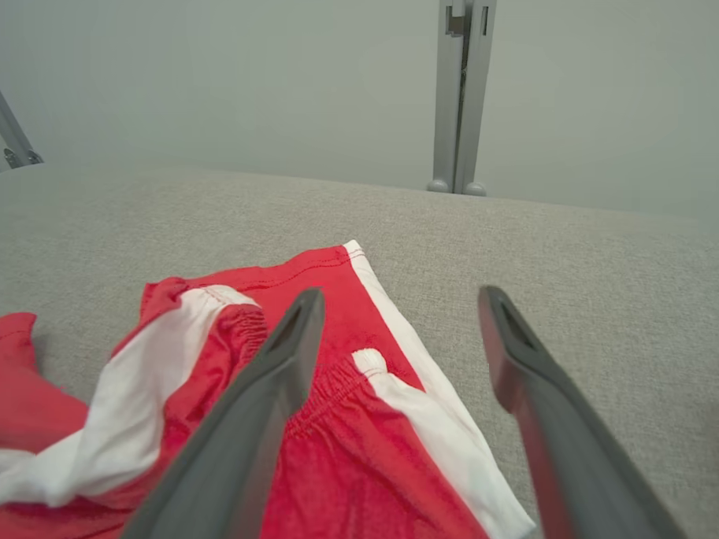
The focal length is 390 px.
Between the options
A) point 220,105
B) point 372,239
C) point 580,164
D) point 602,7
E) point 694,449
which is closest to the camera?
point 694,449

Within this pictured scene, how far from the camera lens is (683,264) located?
277mm

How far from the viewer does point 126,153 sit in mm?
882

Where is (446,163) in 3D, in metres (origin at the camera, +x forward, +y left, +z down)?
(0.662, -0.151, -0.183)

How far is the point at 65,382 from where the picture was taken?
0.761 feet

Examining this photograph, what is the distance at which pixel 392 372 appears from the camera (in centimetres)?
19.9

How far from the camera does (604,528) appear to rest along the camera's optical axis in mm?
51

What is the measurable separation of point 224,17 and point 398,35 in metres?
0.29

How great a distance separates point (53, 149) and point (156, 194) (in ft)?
2.53

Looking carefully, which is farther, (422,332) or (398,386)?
(422,332)

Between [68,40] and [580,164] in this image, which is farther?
[68,40]

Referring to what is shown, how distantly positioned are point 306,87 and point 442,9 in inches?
9.81

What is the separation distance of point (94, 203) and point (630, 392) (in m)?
0.48

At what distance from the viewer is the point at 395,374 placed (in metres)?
0.20

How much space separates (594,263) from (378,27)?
47.6 cm

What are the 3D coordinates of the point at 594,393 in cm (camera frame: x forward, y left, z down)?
(19.7, -12.6, 6.6)

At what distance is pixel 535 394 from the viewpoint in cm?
7.3

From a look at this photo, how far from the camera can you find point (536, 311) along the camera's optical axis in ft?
0.80

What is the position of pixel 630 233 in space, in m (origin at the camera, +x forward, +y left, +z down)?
(0.317, -0.235, -0.031)

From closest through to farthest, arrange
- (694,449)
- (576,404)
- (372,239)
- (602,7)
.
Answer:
1. (576,404)
2. (694,449)
3. (372,239)
4. (602,7)

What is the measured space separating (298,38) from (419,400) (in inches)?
24.44

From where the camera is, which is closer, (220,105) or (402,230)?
(402,230)

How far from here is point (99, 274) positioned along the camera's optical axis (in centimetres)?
30.8
